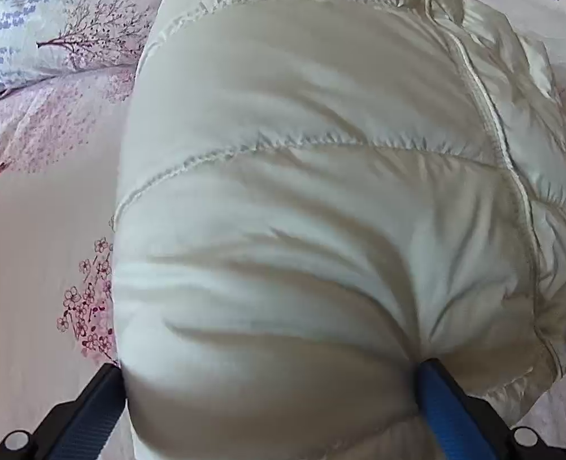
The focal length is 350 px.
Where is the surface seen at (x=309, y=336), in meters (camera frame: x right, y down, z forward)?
(0.007, 0.027, 0.085)

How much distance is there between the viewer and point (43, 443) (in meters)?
0.055

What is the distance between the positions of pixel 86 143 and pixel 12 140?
90 mm

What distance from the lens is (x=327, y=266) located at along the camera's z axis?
0.298 feet

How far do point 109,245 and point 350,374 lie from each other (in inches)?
7.06

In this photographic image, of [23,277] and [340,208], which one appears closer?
[340,208]

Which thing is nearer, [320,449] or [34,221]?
[320,449]

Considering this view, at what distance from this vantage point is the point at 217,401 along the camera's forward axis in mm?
79

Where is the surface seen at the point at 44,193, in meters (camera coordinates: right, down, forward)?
(-0.180, -0.033, 0.219)

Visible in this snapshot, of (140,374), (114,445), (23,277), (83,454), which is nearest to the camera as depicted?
(83,454)

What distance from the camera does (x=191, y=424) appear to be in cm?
7.8

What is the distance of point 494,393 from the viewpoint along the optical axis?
0.097 metres

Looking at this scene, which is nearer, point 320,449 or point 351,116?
point 320,449

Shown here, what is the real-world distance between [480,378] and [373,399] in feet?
0.152

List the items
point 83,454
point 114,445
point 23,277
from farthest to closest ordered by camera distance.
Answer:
point 23,277 → point 114,445 → point 83,454

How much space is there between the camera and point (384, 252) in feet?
0.315

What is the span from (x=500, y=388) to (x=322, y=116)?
11.2 cm

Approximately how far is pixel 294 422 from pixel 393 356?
0.035 meters

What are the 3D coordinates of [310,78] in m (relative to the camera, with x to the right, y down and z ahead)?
(0.009, -0.049, 0.105)

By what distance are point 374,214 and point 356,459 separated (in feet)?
0.229

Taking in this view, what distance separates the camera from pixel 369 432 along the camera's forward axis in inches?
3.32

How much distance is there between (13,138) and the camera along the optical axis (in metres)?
0.245

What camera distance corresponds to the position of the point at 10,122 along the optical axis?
254mm
